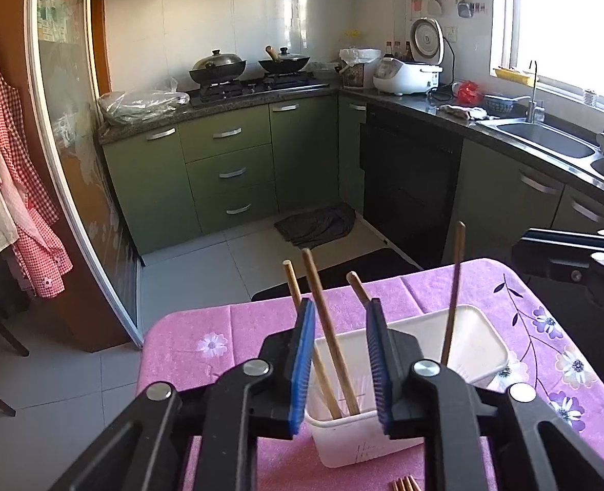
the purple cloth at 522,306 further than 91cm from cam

No

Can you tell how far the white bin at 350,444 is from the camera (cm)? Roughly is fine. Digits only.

20

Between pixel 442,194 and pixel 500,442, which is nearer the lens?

pixel 500,442

